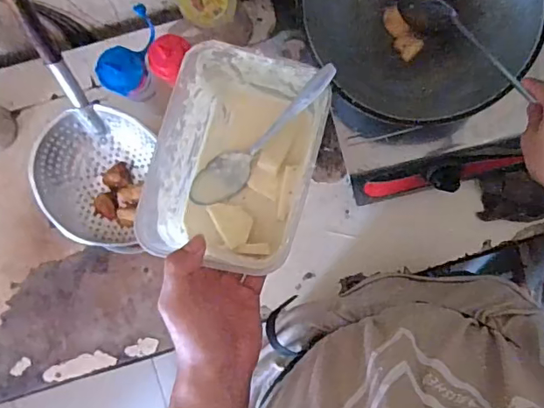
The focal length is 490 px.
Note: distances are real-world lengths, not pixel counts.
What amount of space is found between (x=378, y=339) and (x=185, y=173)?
0.215 meters

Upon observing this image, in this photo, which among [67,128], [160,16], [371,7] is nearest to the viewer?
[371,7]

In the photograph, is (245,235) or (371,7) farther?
(371,7)

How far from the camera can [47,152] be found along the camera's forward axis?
76.8cm

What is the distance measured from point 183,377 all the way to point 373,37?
1.678 feet

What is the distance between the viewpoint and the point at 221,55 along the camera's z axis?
41.0 cm

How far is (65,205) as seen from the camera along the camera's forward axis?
80.6 cm

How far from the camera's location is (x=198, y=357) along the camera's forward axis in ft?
1.265

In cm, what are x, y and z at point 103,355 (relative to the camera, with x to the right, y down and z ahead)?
(-26.3, 24.7, 87.4)

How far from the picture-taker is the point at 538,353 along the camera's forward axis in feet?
1.491

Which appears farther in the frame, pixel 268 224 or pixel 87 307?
pixel 87 307

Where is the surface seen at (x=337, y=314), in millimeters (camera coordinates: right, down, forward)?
(69, 112, 496)

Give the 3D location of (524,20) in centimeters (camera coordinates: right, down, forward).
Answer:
(32.9, -24.0, 59.6)

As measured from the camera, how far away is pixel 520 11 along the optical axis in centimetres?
59.7

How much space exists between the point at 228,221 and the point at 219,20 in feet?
1.163

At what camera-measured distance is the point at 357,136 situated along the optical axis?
2.341ft

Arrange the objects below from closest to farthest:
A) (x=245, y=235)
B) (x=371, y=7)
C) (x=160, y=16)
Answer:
(x=245, y=235) < (x=371, y=7) < (x=160, y=16)

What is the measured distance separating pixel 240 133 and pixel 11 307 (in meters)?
0.619

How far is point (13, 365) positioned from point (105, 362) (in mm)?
144

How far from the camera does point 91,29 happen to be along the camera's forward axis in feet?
2.793

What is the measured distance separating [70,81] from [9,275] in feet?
1.205

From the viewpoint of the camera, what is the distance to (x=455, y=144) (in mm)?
692

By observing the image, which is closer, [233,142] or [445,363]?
[445,363]
